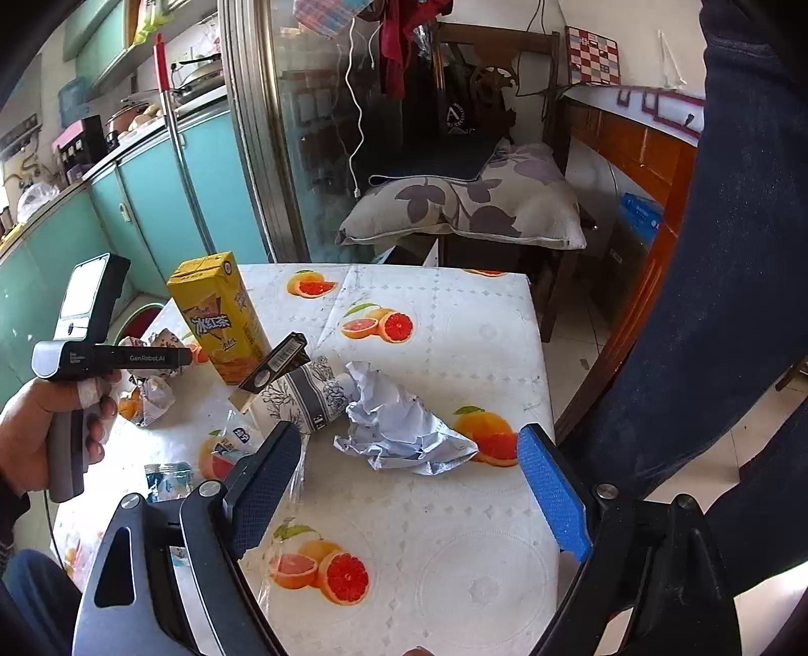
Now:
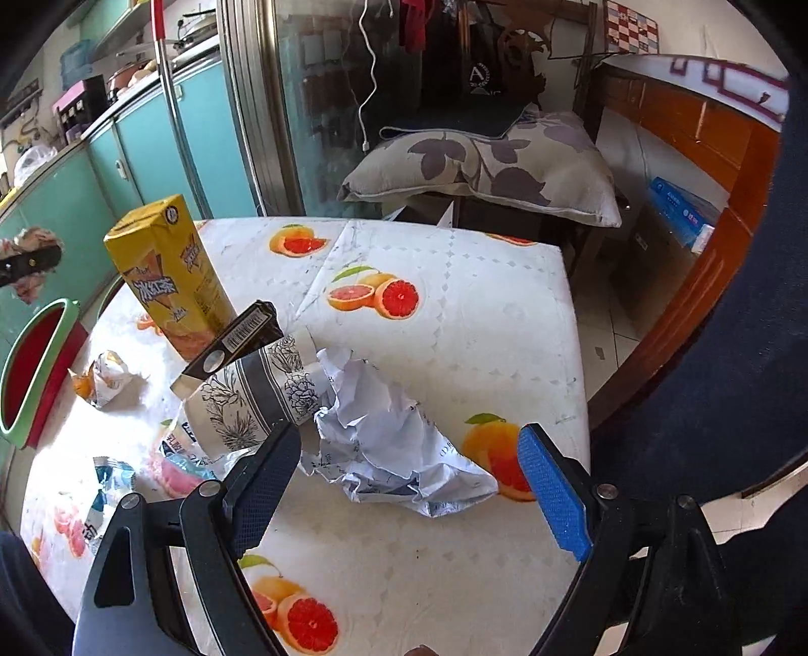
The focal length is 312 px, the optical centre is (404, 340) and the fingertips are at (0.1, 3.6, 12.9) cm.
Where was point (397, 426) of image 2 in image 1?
[404, 414]
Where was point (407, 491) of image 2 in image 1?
[414, 457]
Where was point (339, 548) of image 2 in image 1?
[366, 510]
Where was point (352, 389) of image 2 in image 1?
[371, 389]
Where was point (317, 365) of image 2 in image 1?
[345, 374]
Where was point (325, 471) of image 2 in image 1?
[355, 446]
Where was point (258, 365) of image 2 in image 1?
[302, 377]
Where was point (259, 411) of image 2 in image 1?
[305, 408]
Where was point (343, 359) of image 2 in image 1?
[364, 368]
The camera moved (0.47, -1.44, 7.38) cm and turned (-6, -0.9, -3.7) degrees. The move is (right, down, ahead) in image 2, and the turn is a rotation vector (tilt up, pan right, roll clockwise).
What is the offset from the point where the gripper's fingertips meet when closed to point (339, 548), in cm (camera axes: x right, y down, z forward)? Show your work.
Match in image 1: (366, 510)
Lens distortion: too large to triangulate
Depth by eye ≈ 14.5 cm
Right of the camera ≈ -3.7 cm
Down from the camera ≈ 11.8 cm
From the fingertips = (right, down, depth) - fingertips = (-3.7, 11.8, 14.5) - (0.1, 3.6, 12.9) = (-3.8, 8.2, 1.6) cm
Between the fingers? no
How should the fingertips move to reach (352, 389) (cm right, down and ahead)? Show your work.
Match in image 1: (371, 389)
Lens distortion: small
Without the rotation = (371, 389) rotated by (6, 0.9, 3.7) degrees = (374, 354)
Disparity in y = 354 - 389 = -35 px
Pixels from centre = 354 - 340 = 14 px
Depth = (focal length * move down - pixels from centre * move ahead) / disparity = (312 * (-1.44) - 14 * 7.38) / (-35) = (-449.28 - 103.32) / (-35) = -552.6 / (-35) = 15.8 cm
Right of the camera = (x - centre x) * depth / focal length = (352 - 404) * 15.8 / 312 = -2.6 cm
Down from the camera = (y - centre y) * depth / focal length = (389 - 340) * 15.8 / 312 = 2.5 cm
From the fingertips = (right, down, depth) - fingertips = (-2.6, 2.5, 15.8) - (0.1, 3.6, 12.9) = (-2.7, -1.1, 2.9) cm
Between the fingers? no
